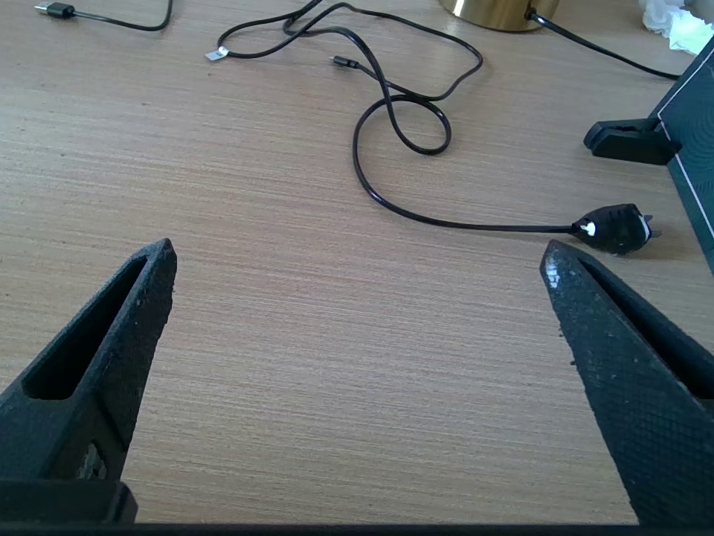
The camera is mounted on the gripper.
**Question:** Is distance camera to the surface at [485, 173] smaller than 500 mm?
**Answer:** Yep.

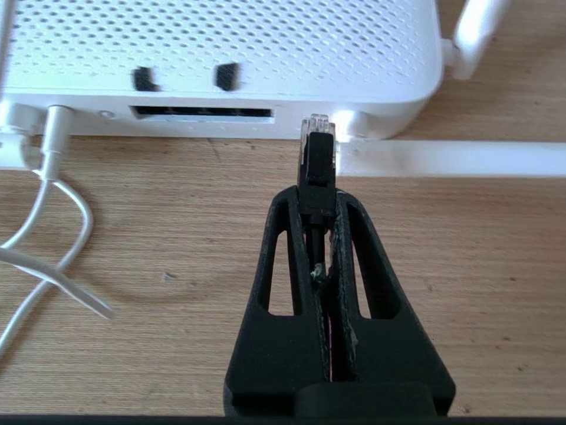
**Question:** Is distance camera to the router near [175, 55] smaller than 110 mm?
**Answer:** Nope.

